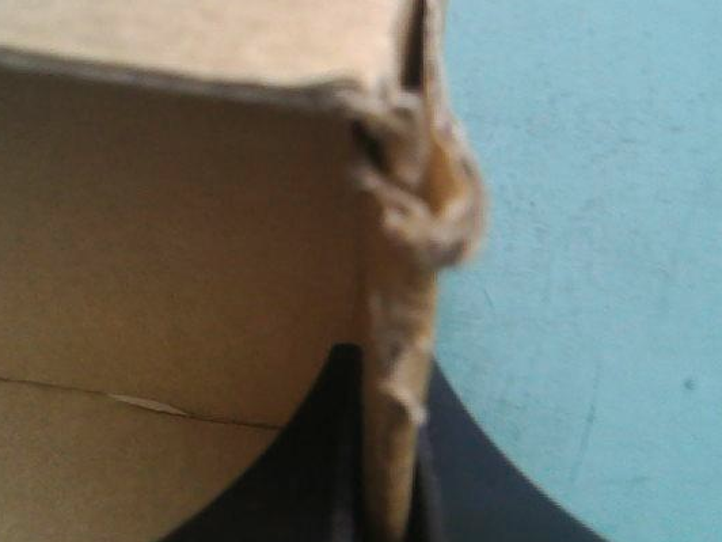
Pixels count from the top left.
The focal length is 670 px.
Distance of the spot at (276, 530) from the lens?
[a] 69 millimetres
[b] 143 millimetres

[a]

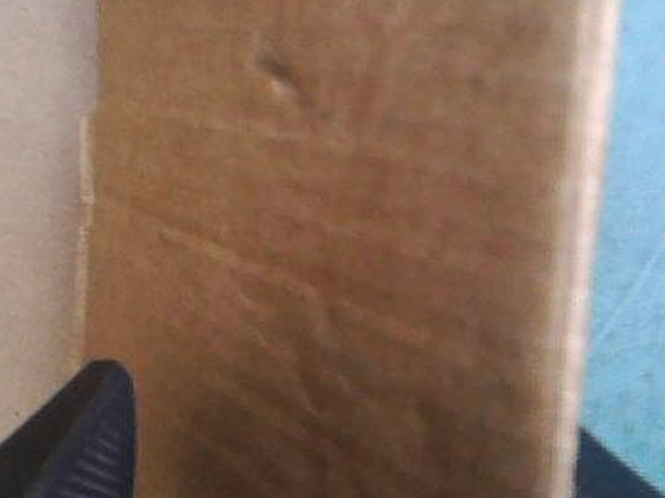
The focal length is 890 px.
Distance of the spot at (0, 410) from the lens?
[a] 181 millimetres
[b] 109 millimetres

[a]

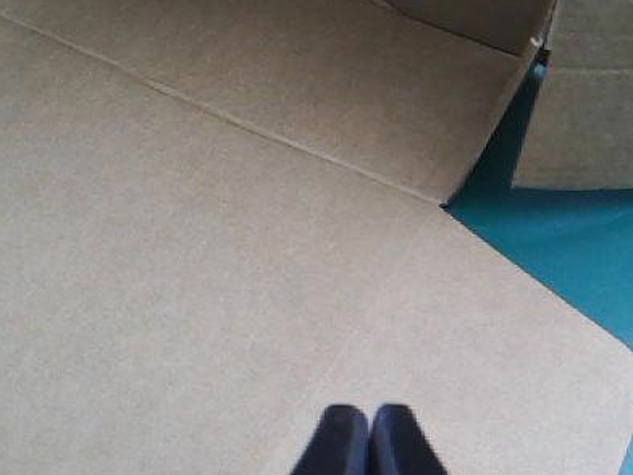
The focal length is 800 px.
Distance of the spot at (556, 322) from the lens?
[a] 283 millimetres
[b] 407 millimetres

[a]

